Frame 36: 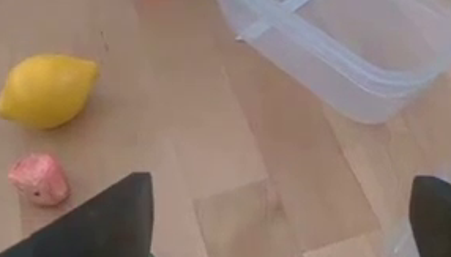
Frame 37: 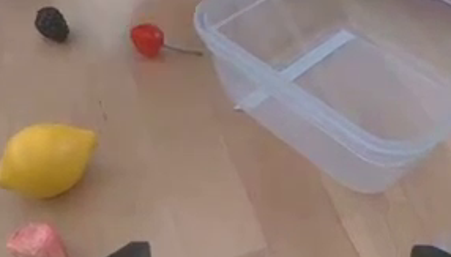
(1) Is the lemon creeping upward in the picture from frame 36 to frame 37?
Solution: no
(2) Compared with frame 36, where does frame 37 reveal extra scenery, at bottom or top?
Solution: top
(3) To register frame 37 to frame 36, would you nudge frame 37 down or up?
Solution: up
